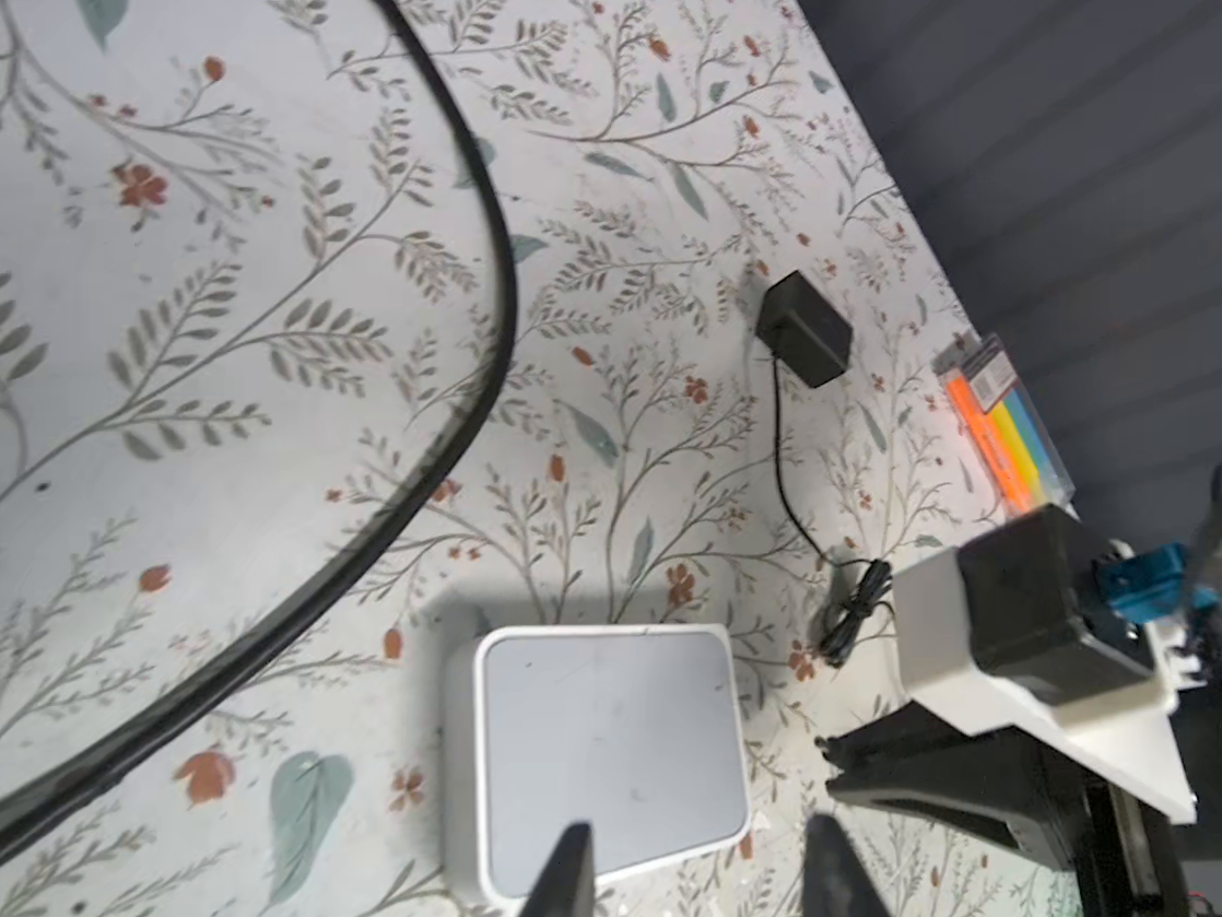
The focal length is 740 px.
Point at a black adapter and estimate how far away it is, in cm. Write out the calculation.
Pixel: (803, 327)
Edge pixels: (766, 291), (842, 371)
Size in the image = sqrt((842 - 766)^2 + (371 - 291)^2) = 110 px
Real size: about 5.7 cm
Depth = focal length * real size / size in the image = 740 * 5.7 / 110 = 38.3 cm
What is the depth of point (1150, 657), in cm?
15.7
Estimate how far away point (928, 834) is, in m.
0.36
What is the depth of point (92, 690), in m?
0.17
